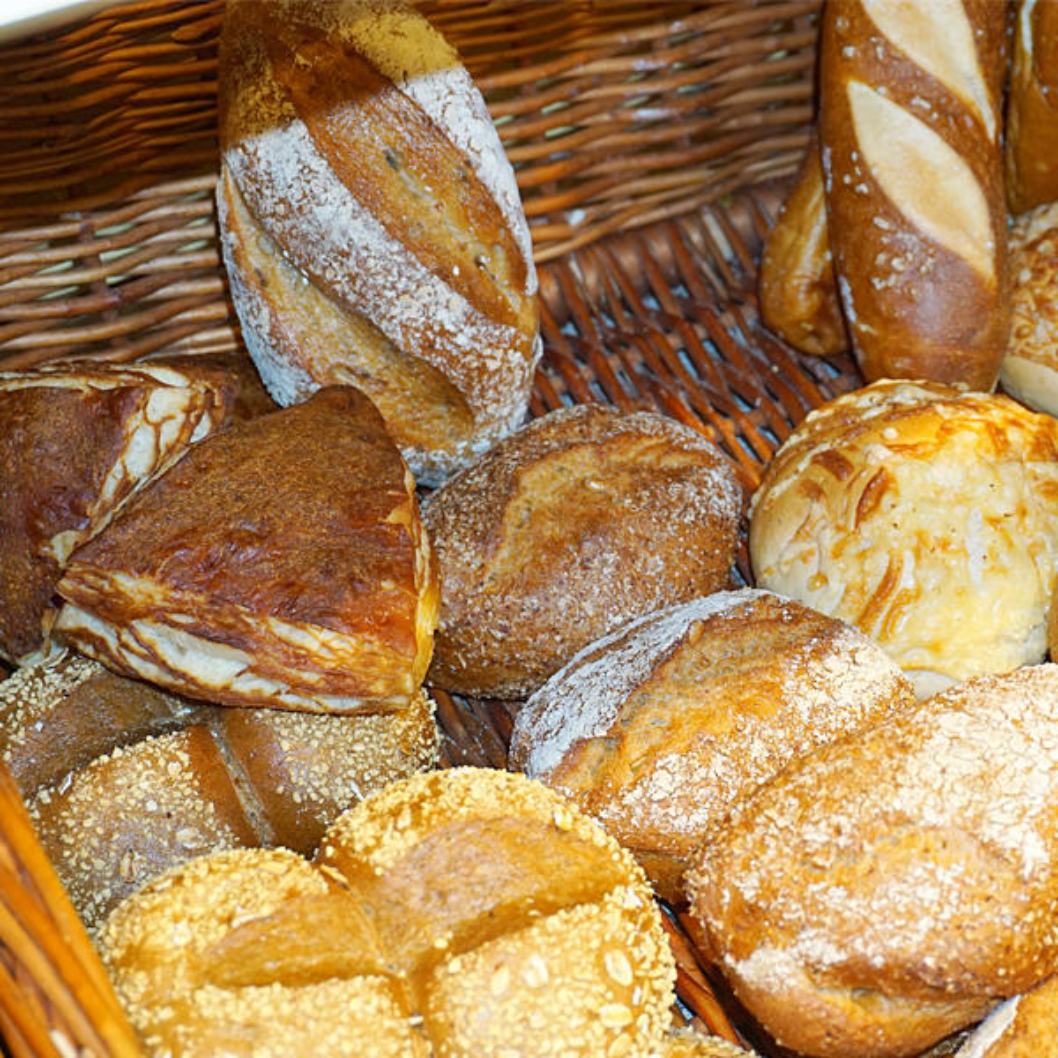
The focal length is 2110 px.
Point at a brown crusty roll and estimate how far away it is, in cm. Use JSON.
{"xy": [697, 716], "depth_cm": 51.2}
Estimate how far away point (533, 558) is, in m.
0.566
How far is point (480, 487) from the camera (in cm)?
58.5
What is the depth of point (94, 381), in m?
0.533
